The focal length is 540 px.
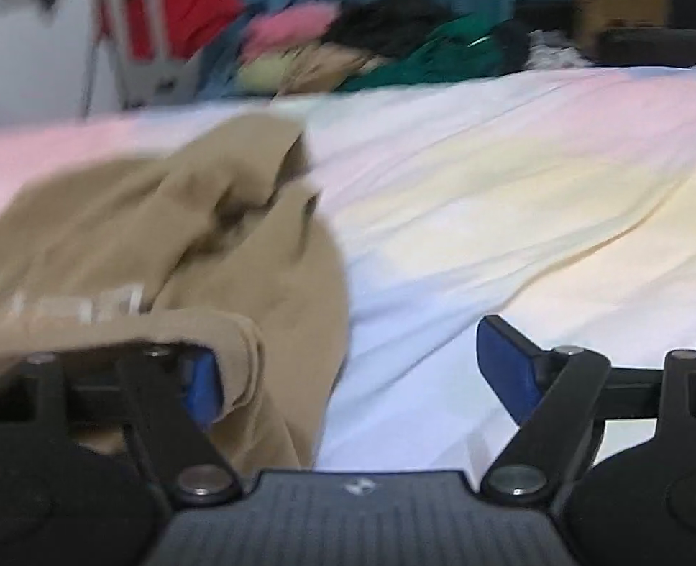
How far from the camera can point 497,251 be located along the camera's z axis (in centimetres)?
35.3

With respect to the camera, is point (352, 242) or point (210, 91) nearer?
point (352, 242)

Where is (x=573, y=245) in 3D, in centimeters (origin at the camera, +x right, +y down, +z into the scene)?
(15.7, -2.3, 34.8)

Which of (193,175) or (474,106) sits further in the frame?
(474,106)

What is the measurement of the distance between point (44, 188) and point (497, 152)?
392 millimetres

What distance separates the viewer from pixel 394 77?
116.8cm

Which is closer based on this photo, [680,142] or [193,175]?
[193,175]

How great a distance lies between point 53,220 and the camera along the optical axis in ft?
1.050

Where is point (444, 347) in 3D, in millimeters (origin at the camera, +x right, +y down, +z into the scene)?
(51, 35, 282)

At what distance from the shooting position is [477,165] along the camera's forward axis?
45.7cm

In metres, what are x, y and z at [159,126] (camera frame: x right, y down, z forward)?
(-0.226, -0.179, 0.586)

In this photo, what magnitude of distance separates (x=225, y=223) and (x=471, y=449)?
20.7 centimetres

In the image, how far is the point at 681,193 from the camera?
39.5cm

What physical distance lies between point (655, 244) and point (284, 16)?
4.116 ft

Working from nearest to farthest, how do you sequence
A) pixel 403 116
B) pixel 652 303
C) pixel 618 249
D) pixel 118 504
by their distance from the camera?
1. pixel 118 504
2. pixel 652 303
3. pixel 618 249
4. pixel 403 116

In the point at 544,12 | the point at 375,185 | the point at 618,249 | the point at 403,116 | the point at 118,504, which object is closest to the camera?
the point at 118,504

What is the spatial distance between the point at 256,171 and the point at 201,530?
314 mm

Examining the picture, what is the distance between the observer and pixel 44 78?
4.828ft

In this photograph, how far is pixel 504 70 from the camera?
3.656ft

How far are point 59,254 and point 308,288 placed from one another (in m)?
0.155

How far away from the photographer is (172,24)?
3.808ft

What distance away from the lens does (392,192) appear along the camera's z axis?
429mm

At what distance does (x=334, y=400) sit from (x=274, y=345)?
4.1 centimetres
